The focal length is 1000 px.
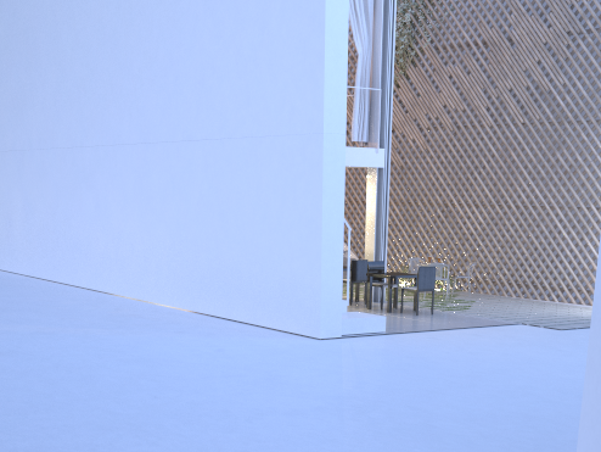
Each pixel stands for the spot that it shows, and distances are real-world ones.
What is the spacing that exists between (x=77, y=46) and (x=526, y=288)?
506 centimetres

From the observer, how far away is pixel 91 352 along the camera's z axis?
22.2ft

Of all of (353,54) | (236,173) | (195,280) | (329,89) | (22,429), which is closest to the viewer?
(22,429)

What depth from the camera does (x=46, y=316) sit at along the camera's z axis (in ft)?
28.6

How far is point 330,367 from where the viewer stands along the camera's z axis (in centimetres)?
631

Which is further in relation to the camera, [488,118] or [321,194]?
[488,118]

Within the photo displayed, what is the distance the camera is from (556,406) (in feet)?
17.0

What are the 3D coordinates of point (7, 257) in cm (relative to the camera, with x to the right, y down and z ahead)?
(-364, 42, 1320)

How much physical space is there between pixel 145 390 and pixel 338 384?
1.09 metres

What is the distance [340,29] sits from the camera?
753 centimetres

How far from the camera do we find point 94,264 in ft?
35.9

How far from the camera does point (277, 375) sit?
5978 mm

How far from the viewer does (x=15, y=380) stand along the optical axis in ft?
18.7

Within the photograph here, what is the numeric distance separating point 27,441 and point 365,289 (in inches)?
236

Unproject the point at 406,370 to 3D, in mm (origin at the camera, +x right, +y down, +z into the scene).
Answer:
(651, 849, 6218)

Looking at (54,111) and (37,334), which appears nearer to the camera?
(37,334)

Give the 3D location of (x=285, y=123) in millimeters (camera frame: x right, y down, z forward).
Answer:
(-105, -673, 7885)

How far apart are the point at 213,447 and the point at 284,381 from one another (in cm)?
161

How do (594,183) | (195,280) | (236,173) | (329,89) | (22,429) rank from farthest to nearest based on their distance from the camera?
(594,183) > (195,280) > (236,173) > (329,89) > (22,429)

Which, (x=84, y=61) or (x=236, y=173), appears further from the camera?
(x=84, y=61)

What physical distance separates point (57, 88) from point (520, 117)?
15.5 feet

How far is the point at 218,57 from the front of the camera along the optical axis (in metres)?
8.66

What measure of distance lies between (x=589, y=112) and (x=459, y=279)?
2.23 meters
